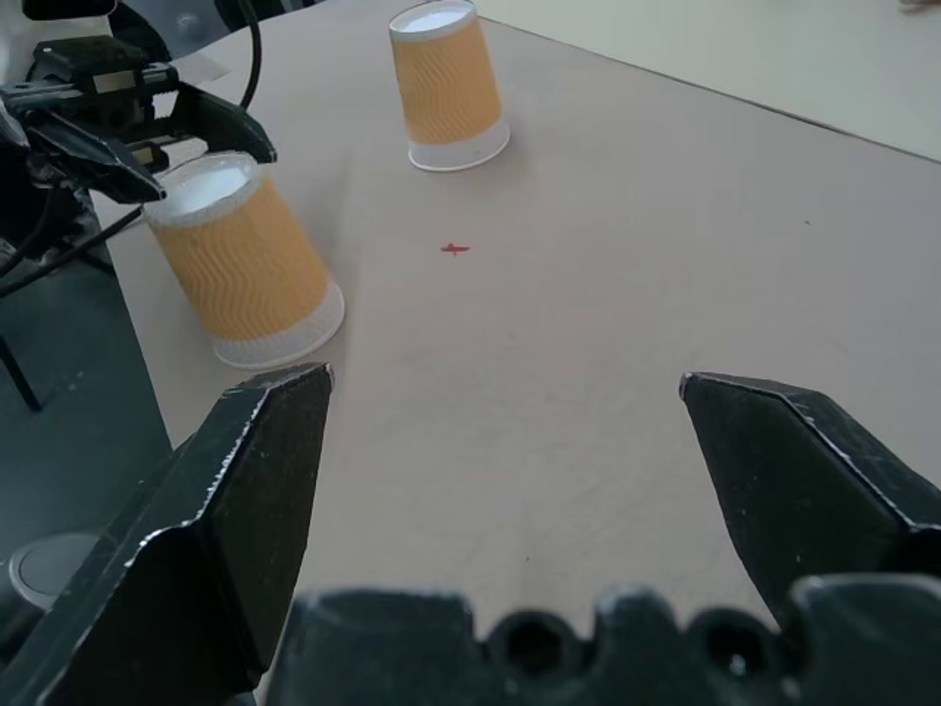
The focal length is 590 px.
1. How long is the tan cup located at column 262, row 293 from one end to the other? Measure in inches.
4.0 inches
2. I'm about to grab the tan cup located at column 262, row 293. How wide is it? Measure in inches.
2.4 inches
